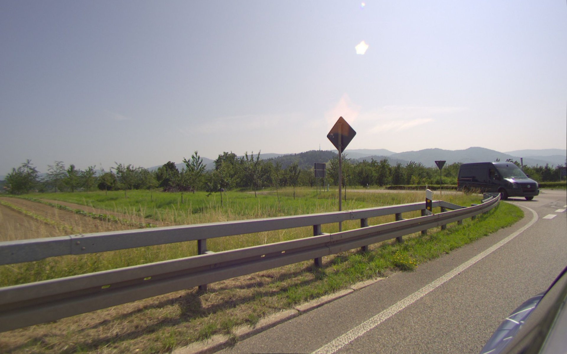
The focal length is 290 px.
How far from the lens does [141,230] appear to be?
14056 millimetres

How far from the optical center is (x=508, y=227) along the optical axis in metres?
8.55

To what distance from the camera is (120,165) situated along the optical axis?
113 ft

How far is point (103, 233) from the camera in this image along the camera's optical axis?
45.0 ft

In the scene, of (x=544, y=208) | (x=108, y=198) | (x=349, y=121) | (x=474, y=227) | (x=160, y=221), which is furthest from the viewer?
(x=108, y=198)

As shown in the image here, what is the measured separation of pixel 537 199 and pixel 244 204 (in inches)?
769

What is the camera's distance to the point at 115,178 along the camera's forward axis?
33608mm

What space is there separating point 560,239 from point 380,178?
5567cm

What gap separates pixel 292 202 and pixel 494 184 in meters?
14.3

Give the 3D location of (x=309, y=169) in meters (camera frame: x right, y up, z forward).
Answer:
(7.34, 1.10, 72.64)

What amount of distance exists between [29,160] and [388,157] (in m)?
81.4

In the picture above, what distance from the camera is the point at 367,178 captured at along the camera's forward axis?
54.5m

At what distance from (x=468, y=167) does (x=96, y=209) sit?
3055cm

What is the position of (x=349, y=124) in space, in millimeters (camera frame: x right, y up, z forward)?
(1571, 1069, 6579)

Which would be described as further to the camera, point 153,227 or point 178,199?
point 178,199

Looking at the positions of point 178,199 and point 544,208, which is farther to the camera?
point 178,199

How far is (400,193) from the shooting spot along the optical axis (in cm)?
2982

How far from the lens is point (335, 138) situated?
6.88 meters

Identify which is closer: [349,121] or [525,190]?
[349,121]

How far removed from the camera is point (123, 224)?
52.4 ft

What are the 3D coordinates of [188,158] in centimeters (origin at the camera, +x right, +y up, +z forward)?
(-1340, 210, 4306)

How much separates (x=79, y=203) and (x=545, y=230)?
1383 inches

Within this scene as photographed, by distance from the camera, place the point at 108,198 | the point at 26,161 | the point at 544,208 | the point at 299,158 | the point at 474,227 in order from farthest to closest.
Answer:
the point at 26,161 → the point at 108,198 → the point at 299,158 → the point at 544,208 → the point at 474,227
